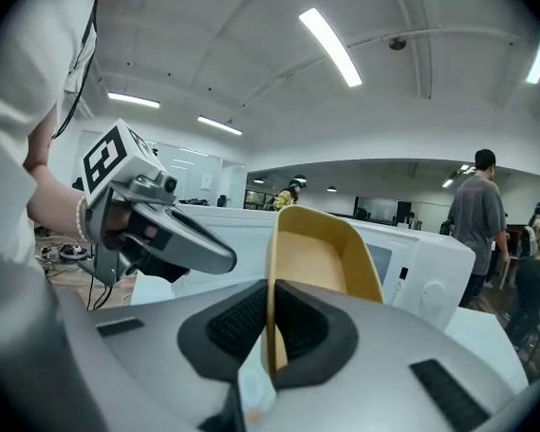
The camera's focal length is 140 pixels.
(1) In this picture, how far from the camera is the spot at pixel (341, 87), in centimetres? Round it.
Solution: That's 214 centimetres.
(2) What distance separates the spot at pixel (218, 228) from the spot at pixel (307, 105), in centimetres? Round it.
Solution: Looks like 399 centimetres.
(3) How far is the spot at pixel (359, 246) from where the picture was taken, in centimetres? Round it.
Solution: Looks like 16 centimetres.
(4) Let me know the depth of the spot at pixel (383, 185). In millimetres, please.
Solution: It's roughly 3843 millimetres from the lens.
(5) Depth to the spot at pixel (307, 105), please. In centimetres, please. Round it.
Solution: Close to 296 centimetres.
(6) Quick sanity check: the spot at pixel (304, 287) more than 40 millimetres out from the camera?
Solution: yes
